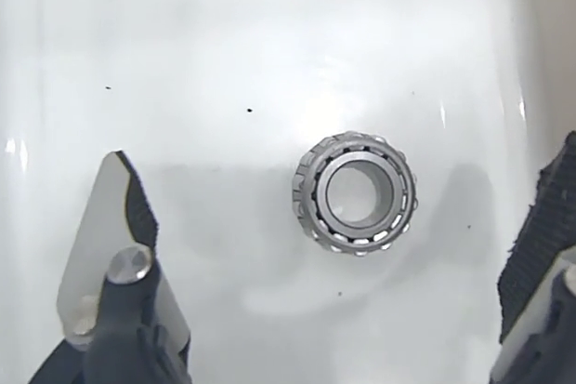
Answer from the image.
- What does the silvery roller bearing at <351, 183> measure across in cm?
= 3.7
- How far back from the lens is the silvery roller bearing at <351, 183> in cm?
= 13.8
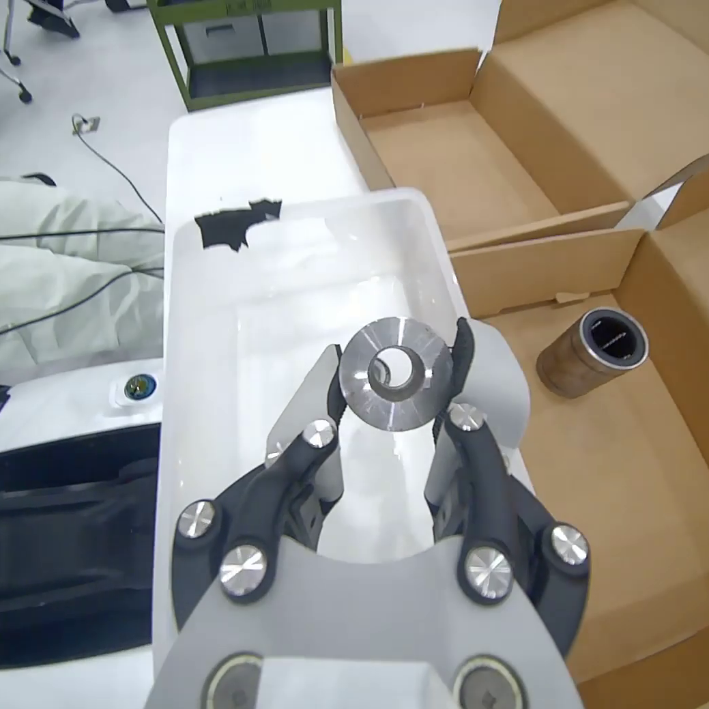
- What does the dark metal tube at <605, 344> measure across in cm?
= 4.8
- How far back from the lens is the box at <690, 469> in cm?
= 25.1
